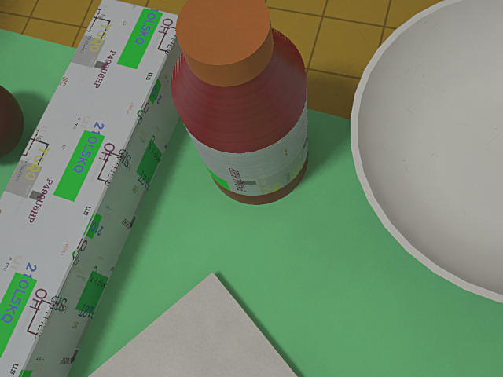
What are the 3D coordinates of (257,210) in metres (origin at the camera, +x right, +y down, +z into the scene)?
(0.003, 0.011, 0.261)

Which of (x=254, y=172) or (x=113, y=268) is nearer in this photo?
(x=254, y=172)

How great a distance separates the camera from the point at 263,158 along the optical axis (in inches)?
8.21

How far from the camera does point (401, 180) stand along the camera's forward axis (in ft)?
0.812

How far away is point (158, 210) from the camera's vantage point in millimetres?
267

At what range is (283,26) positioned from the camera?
0.973 ft

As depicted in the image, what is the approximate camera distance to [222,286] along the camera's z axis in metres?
0.245

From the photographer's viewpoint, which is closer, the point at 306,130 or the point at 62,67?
the point at 306,130

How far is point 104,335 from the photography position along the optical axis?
9.84 inches

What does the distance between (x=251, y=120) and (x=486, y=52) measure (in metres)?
0.142

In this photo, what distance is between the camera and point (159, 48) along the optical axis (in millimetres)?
248

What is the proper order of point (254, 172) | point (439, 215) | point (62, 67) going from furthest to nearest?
point (62, 67) > point (439, 215) > point (254, 172)

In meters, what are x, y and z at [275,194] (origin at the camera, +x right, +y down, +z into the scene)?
(0.011, 0.003, 0.252)

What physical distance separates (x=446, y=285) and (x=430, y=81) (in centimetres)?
9.8

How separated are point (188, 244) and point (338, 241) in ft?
0.237

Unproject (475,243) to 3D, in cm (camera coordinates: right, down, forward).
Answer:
(10.0, 2.4, 23.8)

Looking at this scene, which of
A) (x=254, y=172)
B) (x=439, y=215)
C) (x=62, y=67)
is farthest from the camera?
(x=62, y=67)

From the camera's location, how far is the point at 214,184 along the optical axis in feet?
0.881

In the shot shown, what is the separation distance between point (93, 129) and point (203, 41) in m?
0.093

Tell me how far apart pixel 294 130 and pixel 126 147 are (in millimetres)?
77

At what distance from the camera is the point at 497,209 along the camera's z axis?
0.802 ft

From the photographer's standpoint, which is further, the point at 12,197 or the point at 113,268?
the point at 113,268
